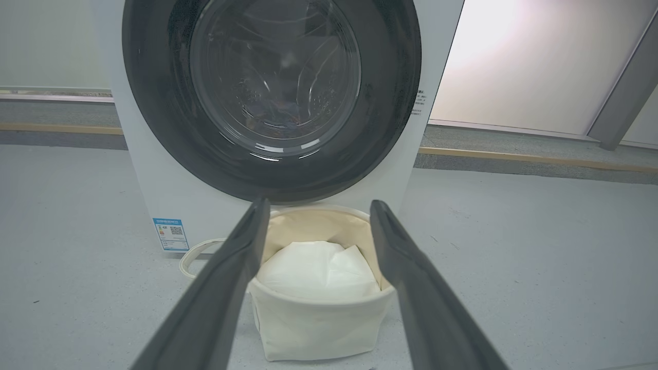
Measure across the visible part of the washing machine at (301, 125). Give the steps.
Actual size: about 59.2 cm
Edges: (122, 125), (425, 125)
Size in pixels = 425 - 122 = 303 px
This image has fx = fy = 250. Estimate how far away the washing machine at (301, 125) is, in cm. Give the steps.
Distance from the camera = focal length * actual size / size in pixels = 250 * 59.2 / 303 = 48.8 cm
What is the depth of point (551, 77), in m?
1.473
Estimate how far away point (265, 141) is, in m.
0.538
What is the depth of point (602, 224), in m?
1.025
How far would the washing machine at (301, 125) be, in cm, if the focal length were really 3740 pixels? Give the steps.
Distance from the camera = focal length * actual size / size in pixels = 3740 * 59.2 / 303 = 730.7 cm
